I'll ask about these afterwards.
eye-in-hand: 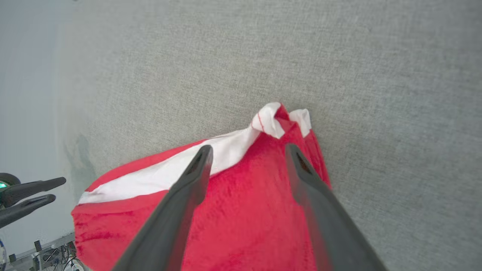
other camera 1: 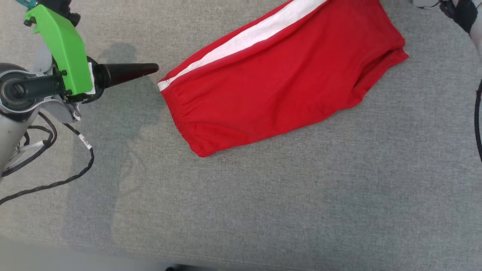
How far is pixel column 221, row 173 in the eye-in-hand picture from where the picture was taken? Around 16.6 cm
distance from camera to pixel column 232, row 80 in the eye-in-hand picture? Around 16.5 cm
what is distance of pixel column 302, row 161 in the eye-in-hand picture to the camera Around 9.3 cm
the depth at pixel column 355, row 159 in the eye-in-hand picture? Around 12.7 cm
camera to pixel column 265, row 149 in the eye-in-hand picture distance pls Around 15.2 cm
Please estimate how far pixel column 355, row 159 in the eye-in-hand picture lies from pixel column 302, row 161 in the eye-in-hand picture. Around 5.8 cm
